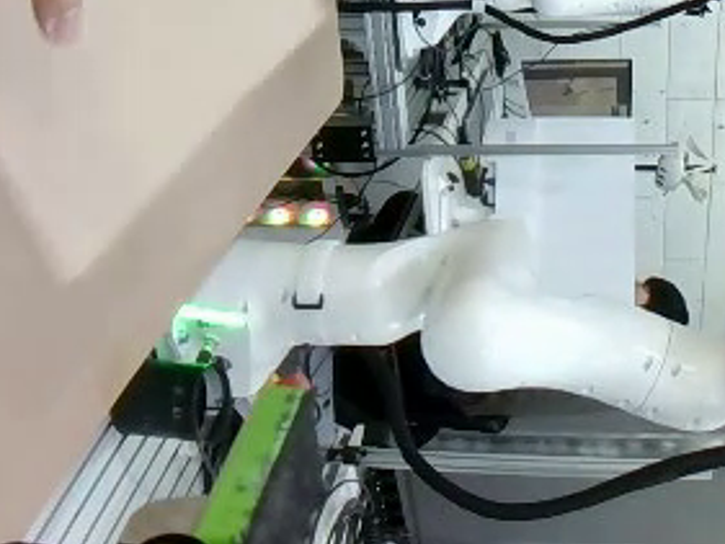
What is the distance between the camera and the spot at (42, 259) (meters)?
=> 0.563 m
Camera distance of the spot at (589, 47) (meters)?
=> 2.953 m
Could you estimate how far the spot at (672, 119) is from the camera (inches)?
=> 130.1 in
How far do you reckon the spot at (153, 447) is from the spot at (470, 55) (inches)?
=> 75.2 in
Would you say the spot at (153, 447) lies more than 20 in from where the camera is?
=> yes
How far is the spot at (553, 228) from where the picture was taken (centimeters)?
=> 228.2 cm
